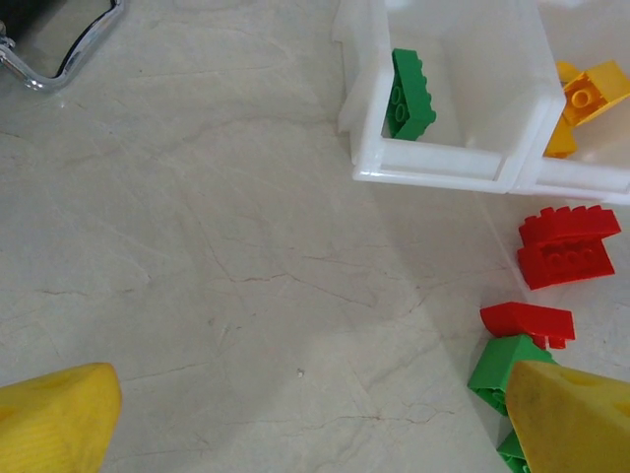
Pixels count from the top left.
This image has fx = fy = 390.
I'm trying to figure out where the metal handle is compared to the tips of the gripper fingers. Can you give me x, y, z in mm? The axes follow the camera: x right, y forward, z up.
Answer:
-147, 169, 175
